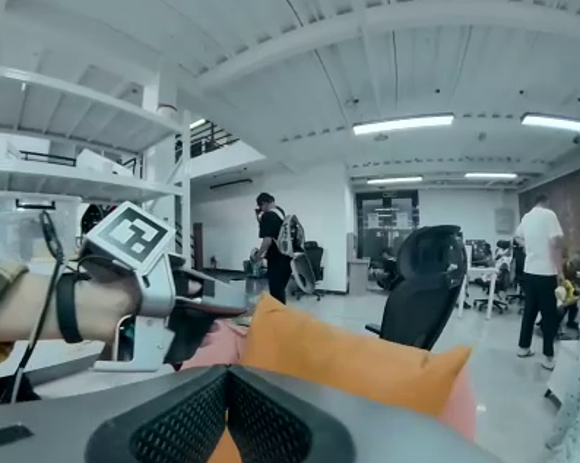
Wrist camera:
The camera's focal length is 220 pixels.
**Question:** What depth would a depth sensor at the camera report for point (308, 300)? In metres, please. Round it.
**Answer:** 4.2 meters.

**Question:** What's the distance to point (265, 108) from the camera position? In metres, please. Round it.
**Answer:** 2.9 meters.

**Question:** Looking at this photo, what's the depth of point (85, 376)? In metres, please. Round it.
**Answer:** 0.9 meters.

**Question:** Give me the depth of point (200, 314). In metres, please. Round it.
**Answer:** 0.2 meters.

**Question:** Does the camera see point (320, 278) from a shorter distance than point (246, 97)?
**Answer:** No.

